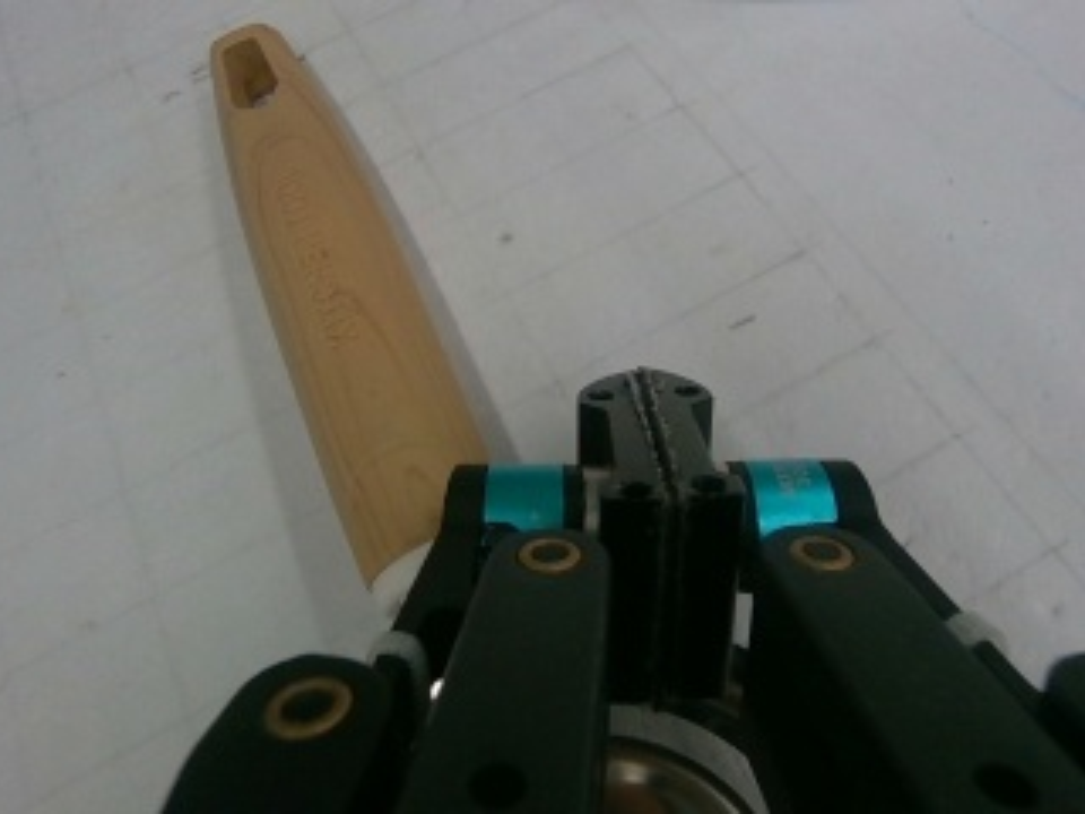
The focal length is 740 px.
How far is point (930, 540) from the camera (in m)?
0.10
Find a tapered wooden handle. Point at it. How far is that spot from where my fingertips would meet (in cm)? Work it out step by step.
Where the fingertips would meet: at (620, 449), depth ≈ 11.2 cm
Tapered wooden handle: at (327, 289), depth ≈ 11.1 cm
Ahead = object depth - fingertip depth = 11.1 - 11.2 = -0.1 cm
Right of the fingertips ≈ -4.4 cm
Down from the fingertips ≈ -2.4 cm
Distance = √(ahead² + right² + down²) = √((-0.1)² + (-4.4)² + (-2.4)²) = 5.0 cm
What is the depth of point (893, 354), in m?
0.12
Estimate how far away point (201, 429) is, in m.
0.12
